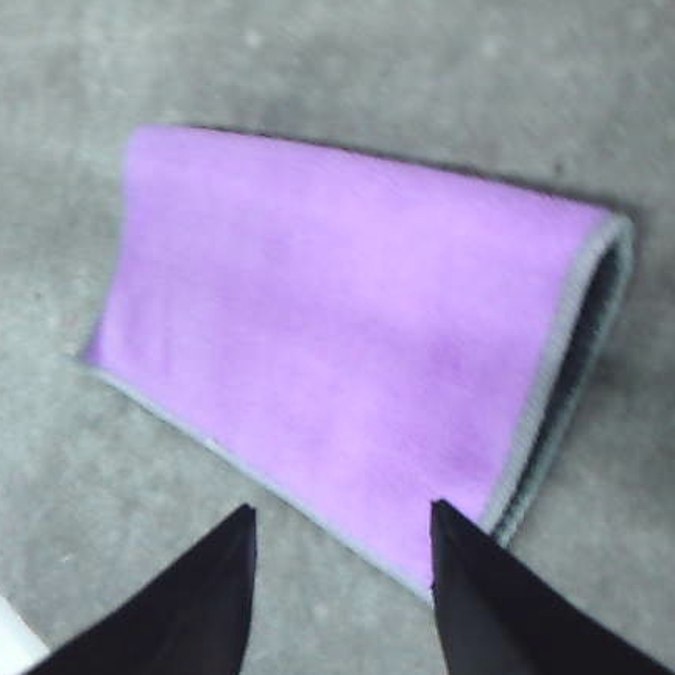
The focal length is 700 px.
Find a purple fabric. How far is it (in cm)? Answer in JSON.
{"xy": [335, 314], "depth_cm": 25.6}
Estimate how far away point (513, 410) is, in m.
0.20
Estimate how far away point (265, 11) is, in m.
0.32
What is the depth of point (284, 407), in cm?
26.5
